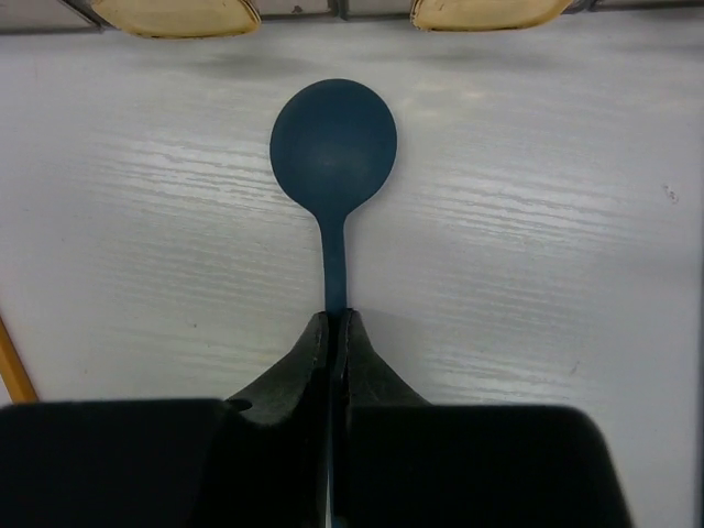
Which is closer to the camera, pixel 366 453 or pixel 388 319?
pixel 366 453

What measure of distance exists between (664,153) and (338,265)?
4.55 inches

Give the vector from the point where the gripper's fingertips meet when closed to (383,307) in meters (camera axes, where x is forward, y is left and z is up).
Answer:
(0.002, -0.015, 0.005)

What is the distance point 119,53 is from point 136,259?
7.0cm

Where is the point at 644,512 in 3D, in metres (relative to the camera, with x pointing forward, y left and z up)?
(0.156, -0.105, -0.089)

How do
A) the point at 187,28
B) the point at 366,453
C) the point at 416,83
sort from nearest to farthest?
the point at 366,453
the point at 187,28
the point at 416,83

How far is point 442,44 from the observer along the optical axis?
14.2 cm

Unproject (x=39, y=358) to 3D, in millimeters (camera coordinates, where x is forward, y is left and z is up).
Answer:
(155, 114, -33)

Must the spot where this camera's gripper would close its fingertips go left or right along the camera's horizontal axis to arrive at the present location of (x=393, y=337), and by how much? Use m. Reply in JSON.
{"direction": "right", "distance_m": 0.019}

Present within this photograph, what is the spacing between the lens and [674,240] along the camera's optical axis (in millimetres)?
147

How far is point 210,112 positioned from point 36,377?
0.376 ft

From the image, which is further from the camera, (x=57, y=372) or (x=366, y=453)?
(x=57, y=372)

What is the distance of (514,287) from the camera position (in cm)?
15.0

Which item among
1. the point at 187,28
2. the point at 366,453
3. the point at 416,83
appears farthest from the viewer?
the point at 416,83

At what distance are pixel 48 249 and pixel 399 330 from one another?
127mm

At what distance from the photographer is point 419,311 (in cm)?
15.1

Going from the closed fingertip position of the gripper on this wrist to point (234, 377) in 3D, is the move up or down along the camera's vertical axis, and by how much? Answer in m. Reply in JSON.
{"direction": "down", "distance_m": 0.020}

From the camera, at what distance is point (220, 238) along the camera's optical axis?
0.492ft

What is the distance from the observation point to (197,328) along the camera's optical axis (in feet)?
0.503

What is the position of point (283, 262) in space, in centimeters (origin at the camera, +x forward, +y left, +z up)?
(15.0, 2.4, 0.2)

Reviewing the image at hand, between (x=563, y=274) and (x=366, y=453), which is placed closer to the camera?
(x=366, y=453)

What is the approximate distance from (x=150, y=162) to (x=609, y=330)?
0.556 ft

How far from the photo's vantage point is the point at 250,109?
146 millimetres

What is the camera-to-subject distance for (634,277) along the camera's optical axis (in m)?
0.148

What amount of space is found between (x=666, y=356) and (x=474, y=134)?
103 mm

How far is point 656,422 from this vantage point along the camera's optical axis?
0.153m

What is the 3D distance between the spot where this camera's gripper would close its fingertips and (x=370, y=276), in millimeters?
19
